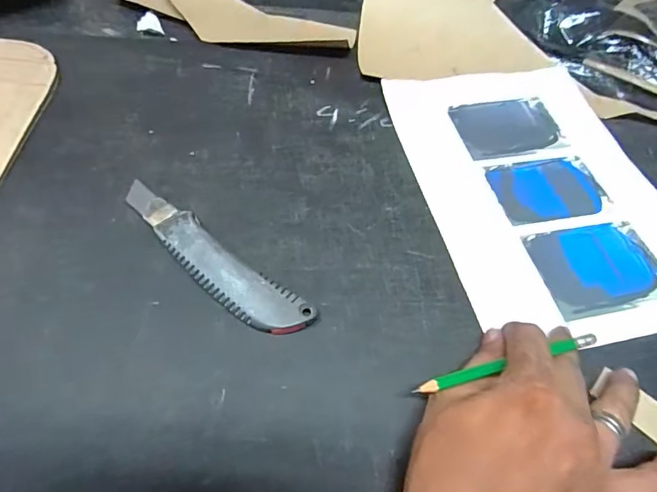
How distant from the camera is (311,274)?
0.34 metres

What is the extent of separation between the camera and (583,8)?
1.646 feet

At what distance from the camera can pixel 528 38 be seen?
51.9cm

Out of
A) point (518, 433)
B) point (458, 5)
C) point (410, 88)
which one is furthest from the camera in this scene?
point (458, 5)

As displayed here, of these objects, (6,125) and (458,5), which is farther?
(458,5)

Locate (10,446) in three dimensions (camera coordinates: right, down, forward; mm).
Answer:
(-178, 112, 258)

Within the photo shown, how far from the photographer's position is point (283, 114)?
1.445 feet

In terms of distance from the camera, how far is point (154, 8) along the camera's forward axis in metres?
0.55

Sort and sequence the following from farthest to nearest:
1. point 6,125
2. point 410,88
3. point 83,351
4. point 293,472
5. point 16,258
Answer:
1. point 410,88
2. point 6,125
3. point 16,258
4. point 83,351
5. point 293,472

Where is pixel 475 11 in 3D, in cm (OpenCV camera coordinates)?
(16.6, -26.6, 52.2)

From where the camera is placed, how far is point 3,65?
43.5 cm

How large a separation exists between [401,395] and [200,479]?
128 millimetres

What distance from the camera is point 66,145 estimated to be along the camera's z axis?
0.40 metres

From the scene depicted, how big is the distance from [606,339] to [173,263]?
1.032 feet

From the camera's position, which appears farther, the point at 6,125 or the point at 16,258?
the point at 6,125

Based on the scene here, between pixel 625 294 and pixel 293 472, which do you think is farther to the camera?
pixel 625 294

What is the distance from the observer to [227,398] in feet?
0.93

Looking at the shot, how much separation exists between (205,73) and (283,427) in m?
0.36

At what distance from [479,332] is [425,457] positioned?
11.2 centimetres

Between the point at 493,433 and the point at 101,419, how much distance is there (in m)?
0.22

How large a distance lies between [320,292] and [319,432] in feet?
0.31

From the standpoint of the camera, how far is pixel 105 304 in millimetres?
316

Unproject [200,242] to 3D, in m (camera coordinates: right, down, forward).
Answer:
(-0.089, -0.002, 0.318)
